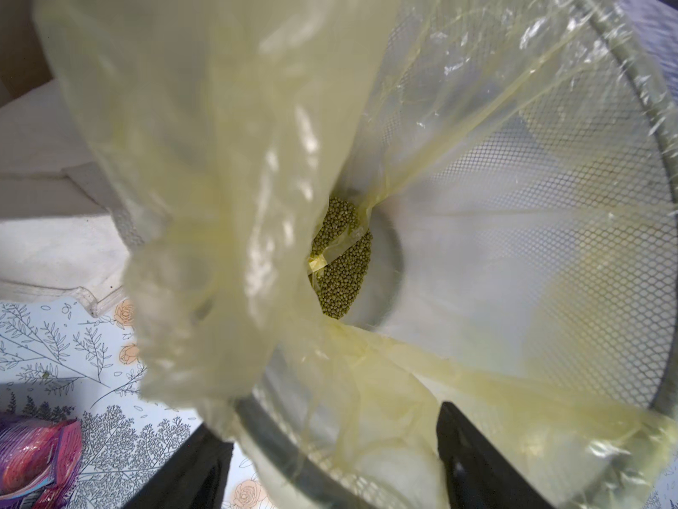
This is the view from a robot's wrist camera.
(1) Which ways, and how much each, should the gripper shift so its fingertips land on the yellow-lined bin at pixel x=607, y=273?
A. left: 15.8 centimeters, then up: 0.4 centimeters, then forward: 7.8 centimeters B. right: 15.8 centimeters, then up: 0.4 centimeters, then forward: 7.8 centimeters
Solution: B. right: 15.8 centimeters, then up: 0.4 centimeters, then forward: 7.8 centimeters
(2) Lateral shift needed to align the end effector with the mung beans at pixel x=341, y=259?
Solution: Right: 1.2 centimeters
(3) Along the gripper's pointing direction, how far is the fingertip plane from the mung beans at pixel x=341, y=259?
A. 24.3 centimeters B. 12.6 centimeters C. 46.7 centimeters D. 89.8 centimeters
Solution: A. 24.3 centimeters
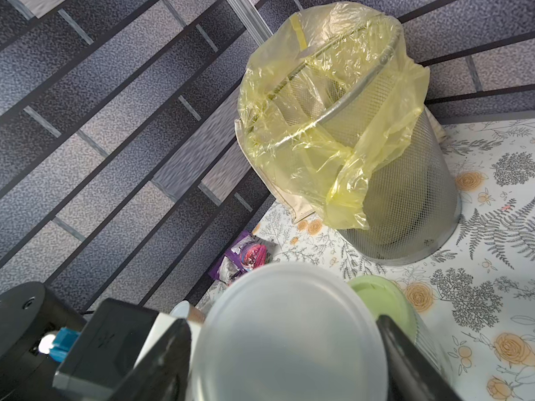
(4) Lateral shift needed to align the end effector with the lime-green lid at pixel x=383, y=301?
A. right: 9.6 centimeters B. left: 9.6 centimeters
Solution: A. right: 9.6 centimeters
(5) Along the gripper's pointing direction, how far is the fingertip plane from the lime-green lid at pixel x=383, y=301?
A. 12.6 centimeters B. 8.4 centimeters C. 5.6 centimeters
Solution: A. 12.6 centimeters
